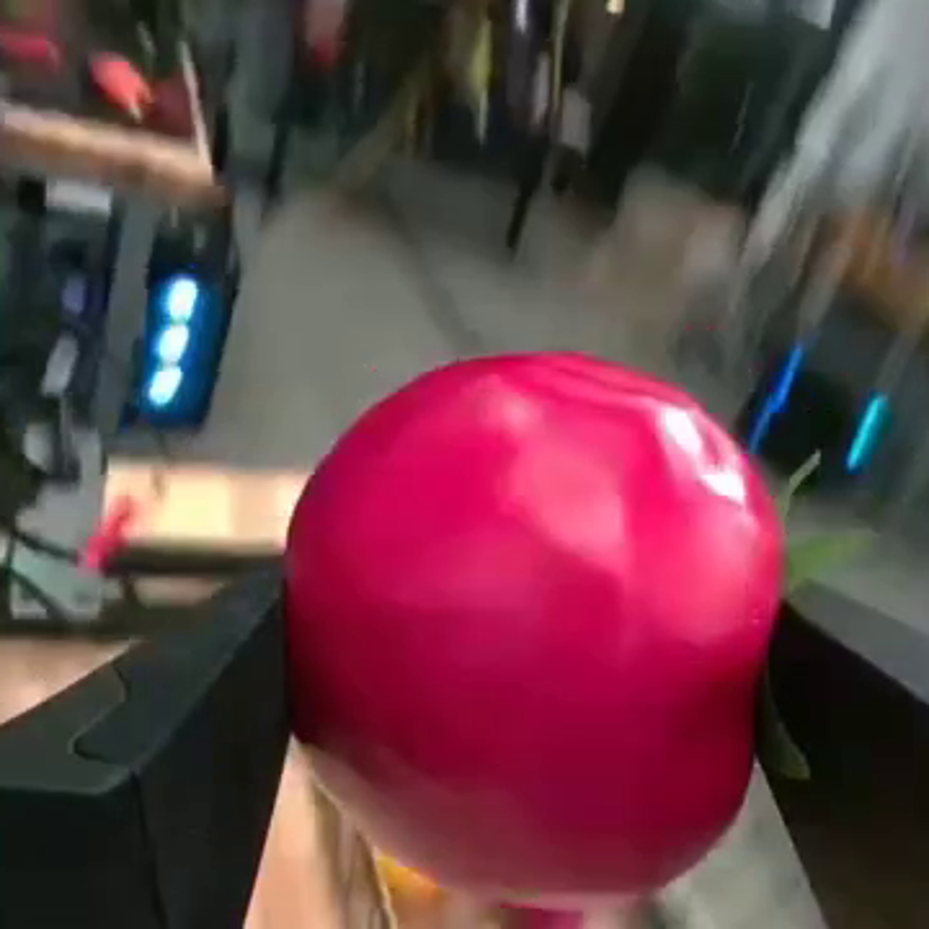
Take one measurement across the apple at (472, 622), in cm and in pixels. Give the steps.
Physical size: about 5.2 cm
Edges: (286, 591), (759, 672)
Size in pixels = sqrt((759 - 286)^2 + (672 - 591)^2) = 480 px
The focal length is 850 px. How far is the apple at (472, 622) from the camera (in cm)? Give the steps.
Depth = focal length * physical size / size in pixels = 850 * 5.2 / 480 = 9.2 cm
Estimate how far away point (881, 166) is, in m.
4.082
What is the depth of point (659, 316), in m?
4.508
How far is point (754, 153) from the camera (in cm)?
444.4
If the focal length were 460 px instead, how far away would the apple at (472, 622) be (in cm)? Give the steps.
Depth = focal length * physical size / size in pixels = 460 * 5.2 / 480 = 5.0 cm
